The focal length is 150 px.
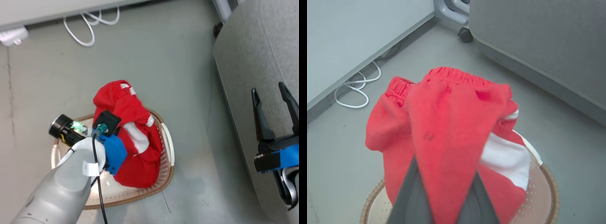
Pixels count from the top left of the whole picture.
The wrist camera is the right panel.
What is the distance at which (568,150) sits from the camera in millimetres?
407

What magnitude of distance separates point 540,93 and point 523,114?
9.6 cm

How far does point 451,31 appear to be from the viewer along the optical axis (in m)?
0.645

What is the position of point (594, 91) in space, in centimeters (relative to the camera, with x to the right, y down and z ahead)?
(28.6, -4.2, 32.2)

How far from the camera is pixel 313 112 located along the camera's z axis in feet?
1.639

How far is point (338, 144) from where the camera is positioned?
0.445 m

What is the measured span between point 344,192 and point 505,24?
0.597 metres

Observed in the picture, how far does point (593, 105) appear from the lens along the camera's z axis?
353 millimetres

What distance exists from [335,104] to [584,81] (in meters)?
0.727

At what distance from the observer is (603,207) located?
347 millimetres

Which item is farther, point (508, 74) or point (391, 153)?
point (508, 74)

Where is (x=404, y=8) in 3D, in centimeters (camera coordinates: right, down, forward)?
(-17.8, -35.6, 49.0)

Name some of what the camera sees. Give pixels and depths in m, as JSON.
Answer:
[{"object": "caster", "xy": [464, 35], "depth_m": 0.587}]

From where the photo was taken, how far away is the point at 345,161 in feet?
1.385

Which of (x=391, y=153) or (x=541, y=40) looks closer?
(x=391, y=153)

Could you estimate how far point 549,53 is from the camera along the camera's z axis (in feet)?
1.089

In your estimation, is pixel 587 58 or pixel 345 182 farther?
pixel 345 182

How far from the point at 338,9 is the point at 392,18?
0.165 meters
